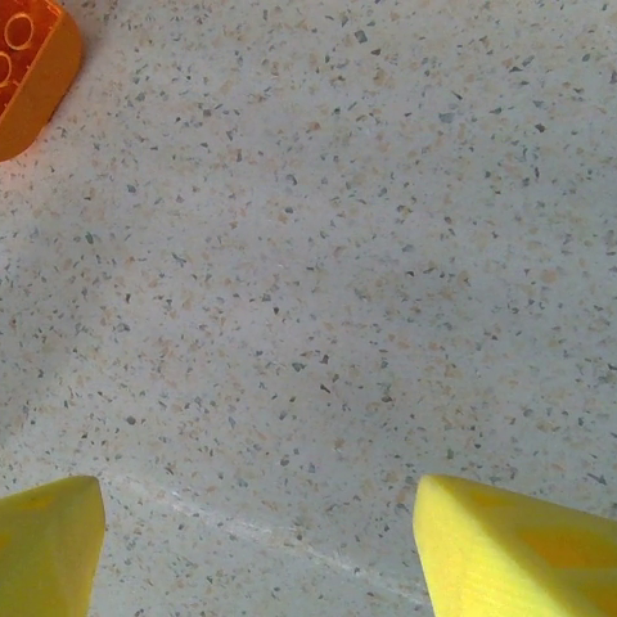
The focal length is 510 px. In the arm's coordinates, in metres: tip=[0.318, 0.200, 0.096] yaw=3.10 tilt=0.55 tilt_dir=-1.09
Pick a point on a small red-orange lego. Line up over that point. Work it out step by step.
Small red-orange lego: pixel (18, 67)
Spot straight below the gripper: (328, 415)
Gap right in the image ≈ -0.109 m
Gap up in the image ≈ 0.129 m
Image right, in the arm's axes = (cos(yaw), sin(yaw)) = (cos(3.10), sin(3.10)) = (-0.999, 0.042)
Image up, in the arm's axes = (-sin(yaw), cos(yaw)) = (-0.042, -0.999)
Move = gap right × image right + gap up × image up = -0.109 × (-0.999, 0.042) + 0.129 × (-0.042, -0.999) = (0.103, -0.133) m
New position = tip + move = (0.318, 0.200) + (0.103, -0.133) = (0.421, 0.067) m
Length of the move = √(0.103² + (-0.133)²) = 0.168 m
Lined up before moving (within 0.02 m)? 0.168 ≥ 0.02, so no
